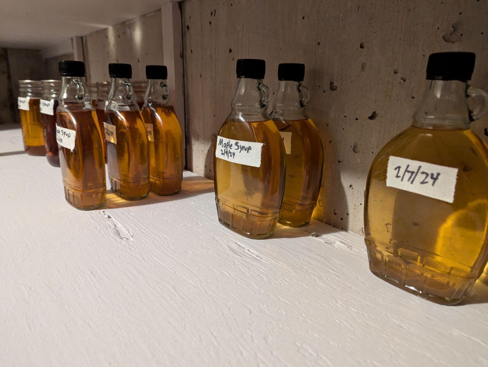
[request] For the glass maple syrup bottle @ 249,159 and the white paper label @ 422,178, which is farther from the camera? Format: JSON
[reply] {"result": "glass maple syrup bottle"}
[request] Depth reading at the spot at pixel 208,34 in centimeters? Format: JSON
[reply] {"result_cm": 61.0}
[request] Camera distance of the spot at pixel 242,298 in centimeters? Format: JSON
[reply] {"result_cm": 37.9}
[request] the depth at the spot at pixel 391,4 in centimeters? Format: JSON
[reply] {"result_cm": 41.3}
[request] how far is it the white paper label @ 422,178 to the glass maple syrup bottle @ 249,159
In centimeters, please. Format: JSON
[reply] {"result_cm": 16.3}
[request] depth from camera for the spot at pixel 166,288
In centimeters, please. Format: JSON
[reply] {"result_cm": 38.9}
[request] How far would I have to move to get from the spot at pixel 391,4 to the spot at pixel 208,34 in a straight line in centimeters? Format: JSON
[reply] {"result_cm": 27.2}
